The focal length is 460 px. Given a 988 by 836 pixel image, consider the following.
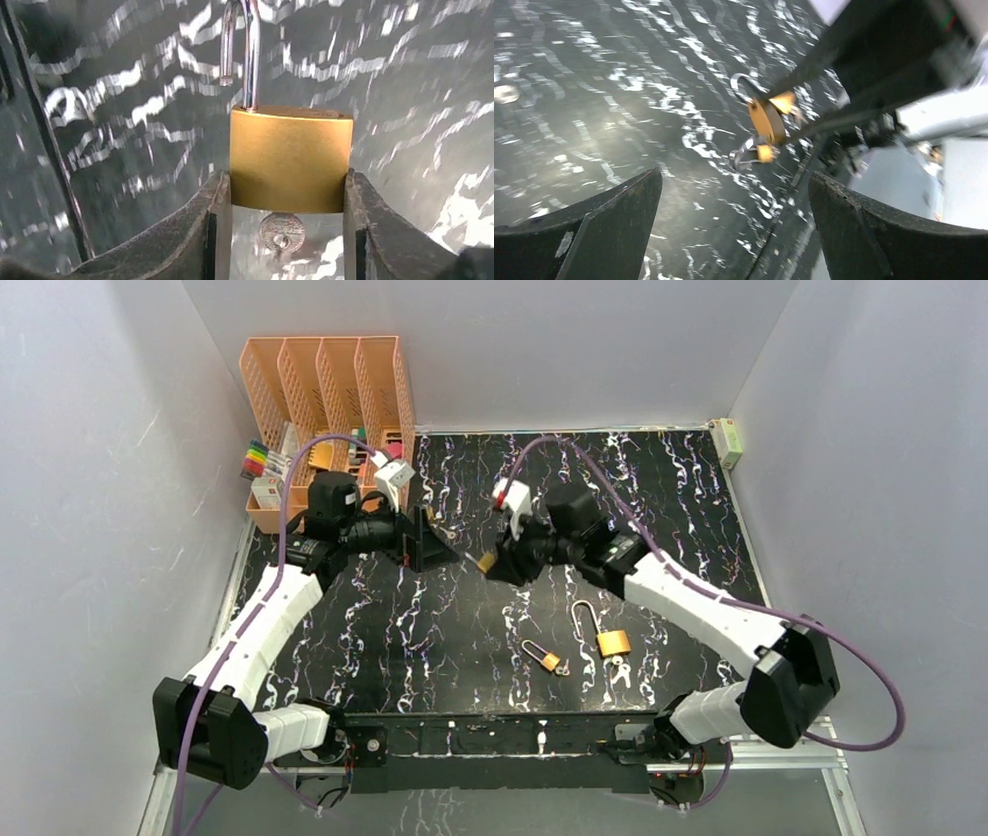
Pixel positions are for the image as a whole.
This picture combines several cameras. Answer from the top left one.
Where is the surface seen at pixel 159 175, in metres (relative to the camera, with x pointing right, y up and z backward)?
(-0.067, -0.028, -0.376)

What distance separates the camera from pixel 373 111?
334 millimetres

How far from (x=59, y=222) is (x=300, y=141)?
12.48 inches

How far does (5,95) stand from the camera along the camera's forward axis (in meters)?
0.427

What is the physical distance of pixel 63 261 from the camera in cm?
38.9

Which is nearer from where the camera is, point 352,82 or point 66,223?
point 352,82

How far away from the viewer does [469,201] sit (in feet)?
1.003

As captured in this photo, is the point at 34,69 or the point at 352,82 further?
the point at 34,69

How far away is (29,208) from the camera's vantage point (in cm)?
40.5

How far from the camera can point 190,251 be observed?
0.090 m

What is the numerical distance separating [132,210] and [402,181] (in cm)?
20.9

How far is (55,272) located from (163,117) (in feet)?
0.488

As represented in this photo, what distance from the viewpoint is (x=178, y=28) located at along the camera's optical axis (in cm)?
39.1

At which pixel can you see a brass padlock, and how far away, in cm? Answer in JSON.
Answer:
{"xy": [290, 154], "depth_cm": 13.4}

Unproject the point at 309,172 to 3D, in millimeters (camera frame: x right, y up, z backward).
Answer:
(19, -9, -135)

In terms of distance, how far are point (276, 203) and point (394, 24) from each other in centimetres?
25.0

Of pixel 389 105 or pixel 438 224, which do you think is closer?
pixel 438 224

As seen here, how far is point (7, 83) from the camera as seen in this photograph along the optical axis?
0.427 meters
